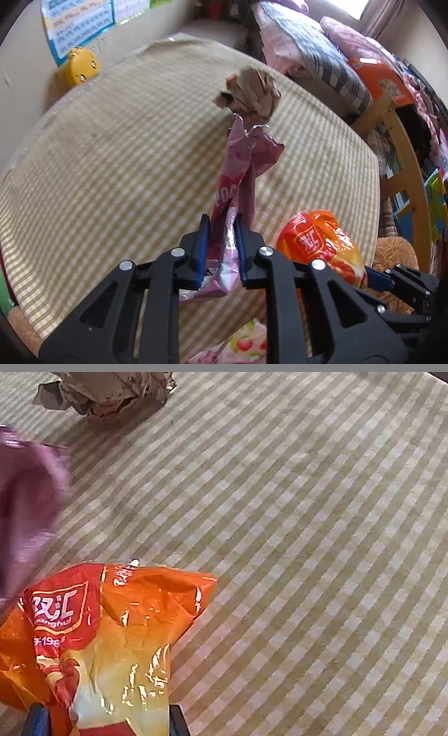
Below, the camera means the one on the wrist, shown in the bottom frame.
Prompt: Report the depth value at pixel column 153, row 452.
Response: Roughly 22.7 cm.

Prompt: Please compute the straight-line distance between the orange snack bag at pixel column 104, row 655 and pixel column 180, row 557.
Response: Roughly 7.9 cm.

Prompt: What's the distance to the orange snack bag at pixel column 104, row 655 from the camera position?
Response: Roughly 11.8 cm.

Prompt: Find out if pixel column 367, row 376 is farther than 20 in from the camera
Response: No.

